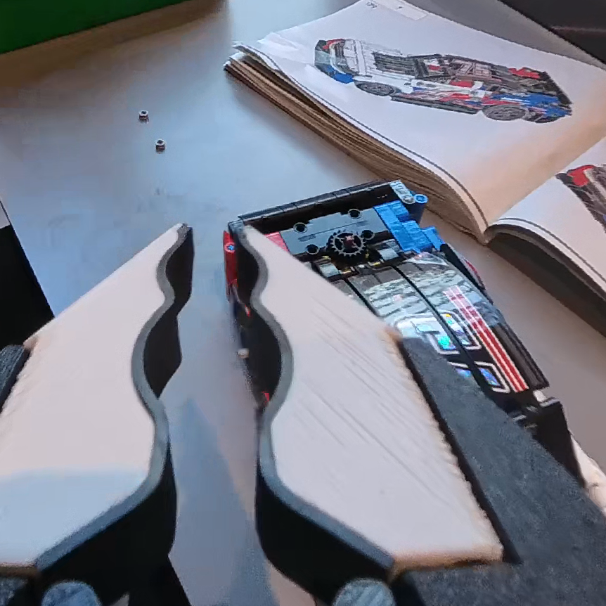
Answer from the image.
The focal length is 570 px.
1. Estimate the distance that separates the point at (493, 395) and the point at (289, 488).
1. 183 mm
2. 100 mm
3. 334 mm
1
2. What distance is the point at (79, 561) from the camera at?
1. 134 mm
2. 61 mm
2
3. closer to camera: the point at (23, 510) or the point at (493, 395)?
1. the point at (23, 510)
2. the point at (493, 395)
1
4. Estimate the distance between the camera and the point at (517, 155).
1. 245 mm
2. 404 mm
2
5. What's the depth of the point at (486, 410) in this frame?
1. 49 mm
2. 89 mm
2
